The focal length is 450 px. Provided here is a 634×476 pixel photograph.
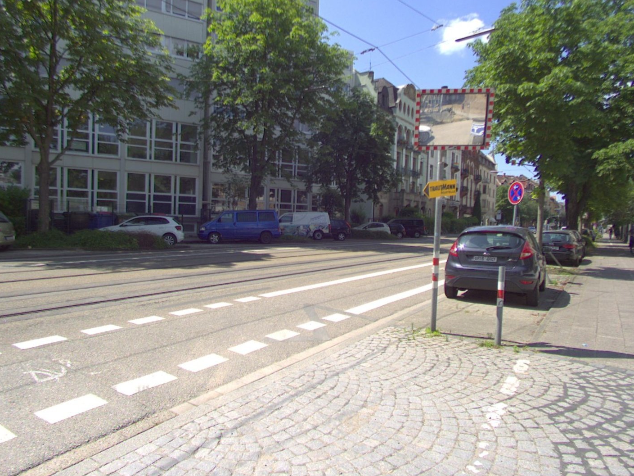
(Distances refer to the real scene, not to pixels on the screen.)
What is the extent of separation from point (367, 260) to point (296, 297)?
35.9 ft

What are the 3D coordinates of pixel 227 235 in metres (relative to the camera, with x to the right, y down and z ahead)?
(-5.03, -0.15, 24.86)

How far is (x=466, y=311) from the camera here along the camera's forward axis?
8236 mm

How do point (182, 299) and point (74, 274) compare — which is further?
point (74, 274)

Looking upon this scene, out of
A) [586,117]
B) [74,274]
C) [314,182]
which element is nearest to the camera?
[74,274]

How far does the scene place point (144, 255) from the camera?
57.5 ft

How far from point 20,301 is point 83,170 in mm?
24282

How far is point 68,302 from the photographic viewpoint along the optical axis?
7.08 meters

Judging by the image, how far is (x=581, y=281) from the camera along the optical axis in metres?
13.5

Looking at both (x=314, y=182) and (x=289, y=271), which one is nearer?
(x=289, y=271)

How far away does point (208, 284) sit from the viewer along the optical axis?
32.6ft

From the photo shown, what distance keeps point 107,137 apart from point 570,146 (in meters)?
30.9

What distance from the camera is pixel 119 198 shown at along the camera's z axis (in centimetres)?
2959

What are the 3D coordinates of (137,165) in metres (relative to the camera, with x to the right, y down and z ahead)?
(-12.38, -4.81, 30.11)

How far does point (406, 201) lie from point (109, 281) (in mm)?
54414

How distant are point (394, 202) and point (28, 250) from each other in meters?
49.5

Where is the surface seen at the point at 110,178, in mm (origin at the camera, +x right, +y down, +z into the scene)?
(-14797, -4147, 31130)

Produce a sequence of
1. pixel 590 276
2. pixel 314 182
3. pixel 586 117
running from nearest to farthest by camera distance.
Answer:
pixel 586 117 < pixel 590 276 < pixel 314 182

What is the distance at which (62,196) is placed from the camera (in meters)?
32.1

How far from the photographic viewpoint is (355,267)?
15.4 meters

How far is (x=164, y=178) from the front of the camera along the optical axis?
102 ft

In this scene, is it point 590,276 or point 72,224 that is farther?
point 72,224

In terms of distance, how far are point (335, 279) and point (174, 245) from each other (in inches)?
434
